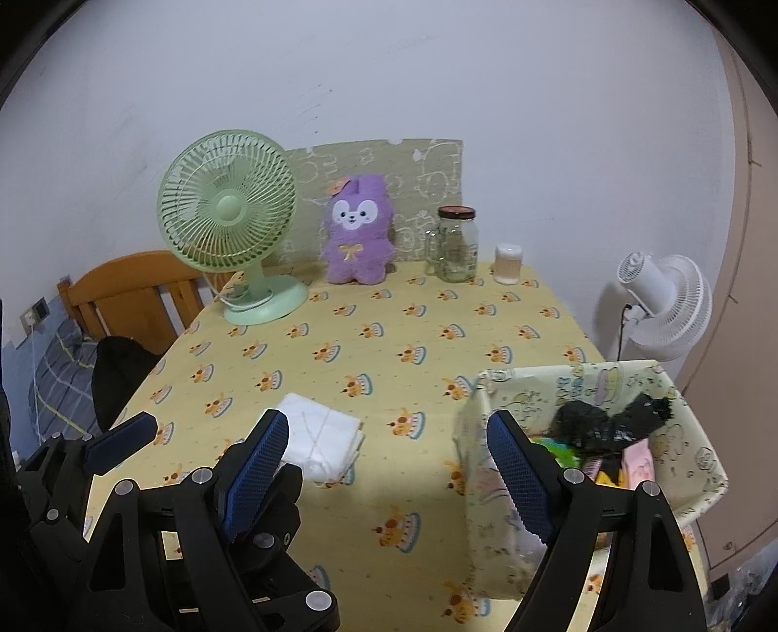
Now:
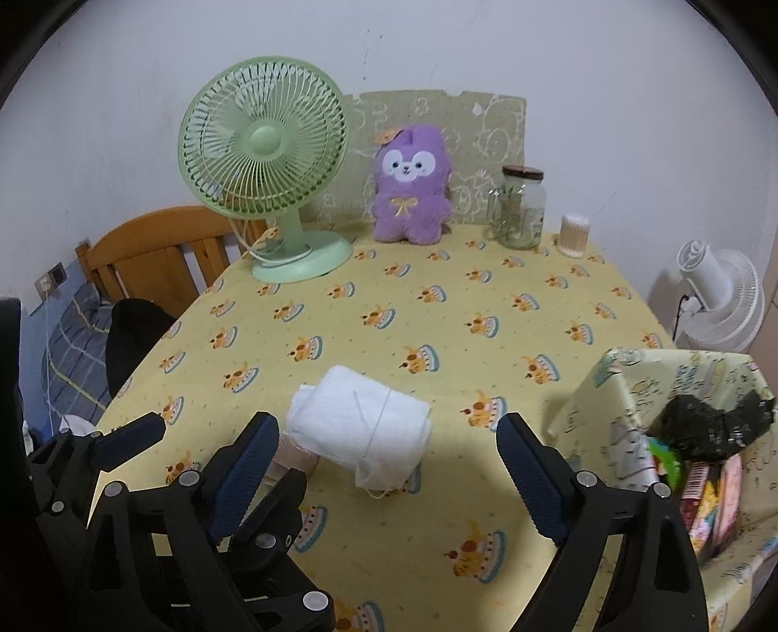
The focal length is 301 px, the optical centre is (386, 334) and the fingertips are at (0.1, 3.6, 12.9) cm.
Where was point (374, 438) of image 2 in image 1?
[316, 446]
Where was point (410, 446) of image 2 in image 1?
[344, 450]
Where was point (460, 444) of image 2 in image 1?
[385, 449]
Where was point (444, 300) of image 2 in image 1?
[382, 335]
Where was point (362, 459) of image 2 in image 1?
[308, 460]
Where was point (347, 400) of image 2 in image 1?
[298, 419]
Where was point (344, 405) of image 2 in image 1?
[295, 422]
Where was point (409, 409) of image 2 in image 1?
[344, 424]
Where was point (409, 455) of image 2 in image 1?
[343, 457]
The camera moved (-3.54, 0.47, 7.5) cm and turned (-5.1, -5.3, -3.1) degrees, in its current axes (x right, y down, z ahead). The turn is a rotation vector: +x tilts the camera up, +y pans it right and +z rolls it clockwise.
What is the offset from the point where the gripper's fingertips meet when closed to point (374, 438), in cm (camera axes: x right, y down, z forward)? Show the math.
In image 1: (316, 446)
Lens distortion: too large to triangulate
Depth ≈ 18.7 cm
Right of the camera ≈ -0.8 cm
Down from the camera ≈ 6.8 cm
From the fingertips = (right, down, depth) - fingertips = (-0.8, 6.8, 18.7) - (0.1, 3.6, 12.9) = (-0.9, 3.2, 5.8) cm
Would the fingertips close on that exact spot? no
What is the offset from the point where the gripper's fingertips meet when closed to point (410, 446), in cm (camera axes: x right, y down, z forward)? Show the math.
In image 1: (344, 450)
Lens distortion: too large to triangulate
Depth ≈ 18.8 cm
Right of the camera ≈ 1.6 cm
Down from the camera ≈ 7.3 cm
From the fingertips = (right, down, depth) - fingertips = (1.6, 7.3, 18.8) - (0.1, 3.6, 12.9) = (1.5, 3.7, 5.9) cm
Would the fingertips close on that exact spot? no
